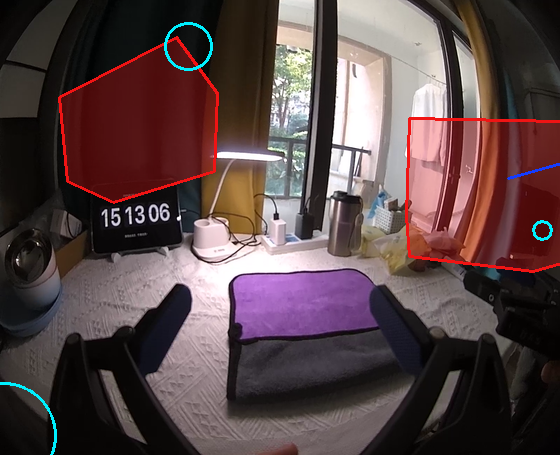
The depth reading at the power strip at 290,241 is 57.3 centimetres.
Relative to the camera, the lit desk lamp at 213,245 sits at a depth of 52.6 centimetres.
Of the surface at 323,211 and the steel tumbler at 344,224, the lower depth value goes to the steel tumbler at 344,224.
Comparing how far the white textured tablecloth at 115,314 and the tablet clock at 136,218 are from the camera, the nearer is the white textured tablecloth.
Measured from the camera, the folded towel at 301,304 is 36.0 centimetres away.
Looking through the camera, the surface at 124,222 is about 43.4 centimetres away.
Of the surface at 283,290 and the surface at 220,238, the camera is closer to the surface at 283,290.
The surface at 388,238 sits 48.0 centimetres from the camera.
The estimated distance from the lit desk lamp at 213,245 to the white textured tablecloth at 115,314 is 30.6 centimetres.
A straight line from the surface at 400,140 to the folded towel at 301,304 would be 253.4 centimetres long.
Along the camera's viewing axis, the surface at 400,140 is 211.6 centimetres out.
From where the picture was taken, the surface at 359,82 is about 221.5 centimetres away.
